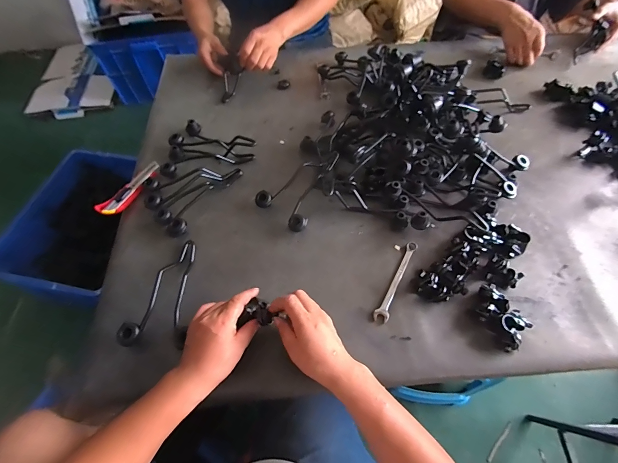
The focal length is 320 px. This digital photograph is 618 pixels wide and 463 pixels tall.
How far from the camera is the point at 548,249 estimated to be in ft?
1.95

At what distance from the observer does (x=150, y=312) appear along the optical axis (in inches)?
20.16

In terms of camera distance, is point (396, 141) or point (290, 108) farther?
point (290, 108)

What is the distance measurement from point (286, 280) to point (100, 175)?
1.14 metres

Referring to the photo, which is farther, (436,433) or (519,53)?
(436,433)

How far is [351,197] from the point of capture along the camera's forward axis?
639mm

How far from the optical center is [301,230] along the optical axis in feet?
1.99

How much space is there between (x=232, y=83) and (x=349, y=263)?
59.4 centimetres

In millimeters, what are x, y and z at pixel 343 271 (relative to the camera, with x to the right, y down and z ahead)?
(64, 74, 578)

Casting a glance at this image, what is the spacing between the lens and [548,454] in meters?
1.02

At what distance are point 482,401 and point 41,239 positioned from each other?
167.6cm

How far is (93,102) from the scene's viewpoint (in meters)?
2.08

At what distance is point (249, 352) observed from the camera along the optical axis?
48.8 centimetres

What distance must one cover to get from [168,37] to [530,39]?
5.451 ft

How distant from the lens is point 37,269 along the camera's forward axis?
1.18 m

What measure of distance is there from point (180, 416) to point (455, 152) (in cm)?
69.5

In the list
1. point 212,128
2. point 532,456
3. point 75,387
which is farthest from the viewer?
point 532,456

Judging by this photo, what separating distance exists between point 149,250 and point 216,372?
285 mm

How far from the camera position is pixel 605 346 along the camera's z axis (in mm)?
489

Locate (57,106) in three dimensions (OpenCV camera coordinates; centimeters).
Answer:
(-153.9, -76.5, 194.2)

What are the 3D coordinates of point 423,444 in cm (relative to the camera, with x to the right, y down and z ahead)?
(13.8, 25.5, 37.9)

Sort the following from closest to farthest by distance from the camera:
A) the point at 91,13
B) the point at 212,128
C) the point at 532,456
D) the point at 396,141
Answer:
1. the point at 396,141
2. the point at 212,128
3. the point at 532,456
4. the point at 91,13

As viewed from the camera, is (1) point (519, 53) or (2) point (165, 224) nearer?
(2) point (165, 224)
